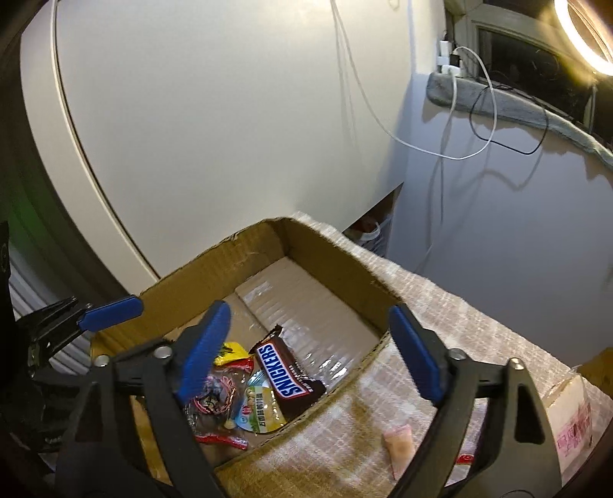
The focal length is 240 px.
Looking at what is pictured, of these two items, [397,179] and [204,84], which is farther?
[397,179]

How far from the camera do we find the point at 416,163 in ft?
1.856

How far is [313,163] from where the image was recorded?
35.0cm

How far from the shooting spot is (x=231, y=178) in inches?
10.39

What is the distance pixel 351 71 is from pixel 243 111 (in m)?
0.204

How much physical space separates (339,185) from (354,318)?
27.0cm

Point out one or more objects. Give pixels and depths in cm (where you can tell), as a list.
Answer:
- pale woven cloth (451, 305): 20.9 cm
- small pinkish packet (400, 446)
- green-and-blue packet (260, 412): 14.2 cm

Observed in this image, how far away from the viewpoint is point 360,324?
0.209 m

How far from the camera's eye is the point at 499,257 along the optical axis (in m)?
0.488

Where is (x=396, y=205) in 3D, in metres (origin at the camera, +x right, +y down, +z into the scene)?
(0.280, -0.114, 0.697)

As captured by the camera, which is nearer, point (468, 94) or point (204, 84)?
point (204, 84)

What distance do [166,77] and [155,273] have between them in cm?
21.6

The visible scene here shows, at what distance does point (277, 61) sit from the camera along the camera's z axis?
0.725 ft

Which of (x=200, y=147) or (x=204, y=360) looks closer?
(x=204, y=360)

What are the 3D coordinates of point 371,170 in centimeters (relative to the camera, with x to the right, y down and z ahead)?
(13.6, -15.1, 47.4)

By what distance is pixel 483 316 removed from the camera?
0.193 meters

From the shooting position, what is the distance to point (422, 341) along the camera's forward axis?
0.078m

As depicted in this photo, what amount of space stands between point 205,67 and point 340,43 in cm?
21.2
